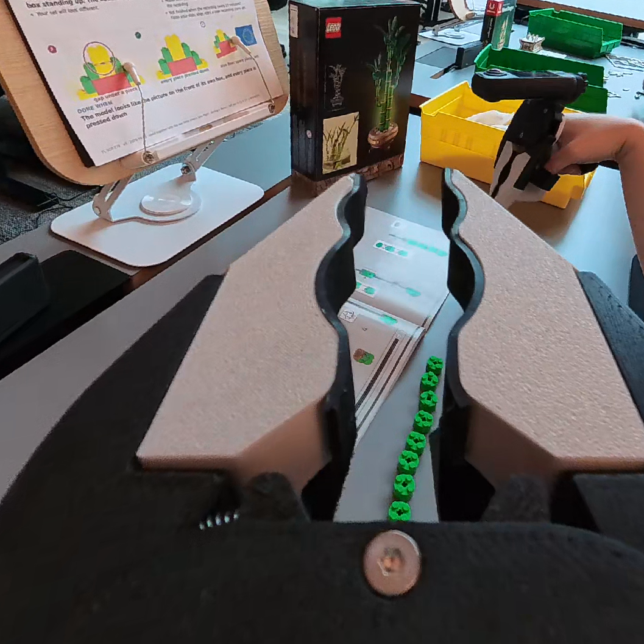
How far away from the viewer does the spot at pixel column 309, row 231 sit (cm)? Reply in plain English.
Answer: The spot at pixel column 309, row 231 has a depth from the camera of 10.7 centimetres.
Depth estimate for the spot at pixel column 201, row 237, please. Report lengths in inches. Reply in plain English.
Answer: The spot at pixel column 201, row 237 appears at a camera distance of 24.9 inches.
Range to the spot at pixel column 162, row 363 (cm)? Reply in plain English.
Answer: Along the camera's viewing axis, the spot at pixel column 162, row 363 is 8.5 centimetres out.
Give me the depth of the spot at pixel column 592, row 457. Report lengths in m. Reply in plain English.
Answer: The spot at pixel column 592, row 457 sits 0.063 metres from the camera.
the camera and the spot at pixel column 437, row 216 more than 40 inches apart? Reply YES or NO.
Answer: NO
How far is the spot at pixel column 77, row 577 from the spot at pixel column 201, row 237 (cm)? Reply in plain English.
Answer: Between the spot at pixel column 77, row 577 and the spot at pixel column 201, row 237, the distance is 59.7 centimetres.
